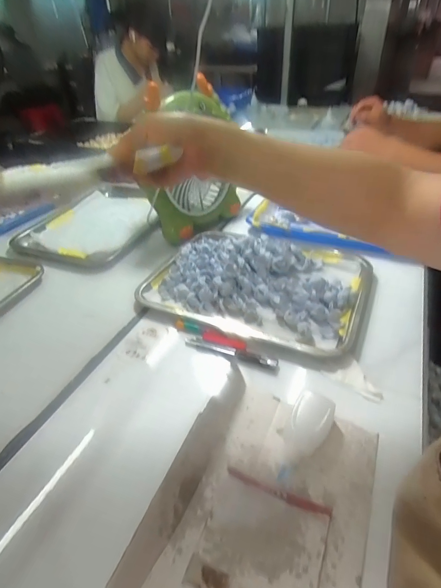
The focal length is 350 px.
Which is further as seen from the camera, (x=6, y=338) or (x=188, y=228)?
(x=188, y=228)

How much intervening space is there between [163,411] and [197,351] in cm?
9.5

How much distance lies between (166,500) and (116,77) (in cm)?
196.5

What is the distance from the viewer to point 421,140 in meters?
1.113

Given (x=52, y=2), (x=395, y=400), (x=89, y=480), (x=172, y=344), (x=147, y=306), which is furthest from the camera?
(x=52, y=2)

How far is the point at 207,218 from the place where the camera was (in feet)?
2.627

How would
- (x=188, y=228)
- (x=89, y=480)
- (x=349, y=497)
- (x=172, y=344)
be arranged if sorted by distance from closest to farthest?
(x=349, y=497) → (x=89, y=480) → (x=172, y=344) → (x=188, y=228)

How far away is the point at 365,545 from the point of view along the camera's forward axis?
299 mm

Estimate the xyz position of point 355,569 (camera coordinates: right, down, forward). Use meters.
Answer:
(0.110, 0.224, 0.287)

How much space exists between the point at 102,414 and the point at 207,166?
0.316m

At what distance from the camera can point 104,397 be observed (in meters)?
0.446

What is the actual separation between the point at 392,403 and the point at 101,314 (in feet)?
1.481

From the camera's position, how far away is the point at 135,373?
473mm

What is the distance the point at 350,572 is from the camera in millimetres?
286

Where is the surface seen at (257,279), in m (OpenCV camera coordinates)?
(0.061, -0.025, 0.591)

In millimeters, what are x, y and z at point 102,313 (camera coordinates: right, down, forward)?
(-200, 33, 595)

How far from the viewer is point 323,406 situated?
378 millimetres

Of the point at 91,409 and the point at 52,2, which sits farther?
the point at 52,2

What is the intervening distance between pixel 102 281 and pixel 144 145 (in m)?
0.357

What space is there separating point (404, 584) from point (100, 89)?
2.078 meters

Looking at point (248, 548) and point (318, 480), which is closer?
point (248, 548)

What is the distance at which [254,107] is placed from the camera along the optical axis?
1717 millimetres

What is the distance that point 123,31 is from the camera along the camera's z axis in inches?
58.38
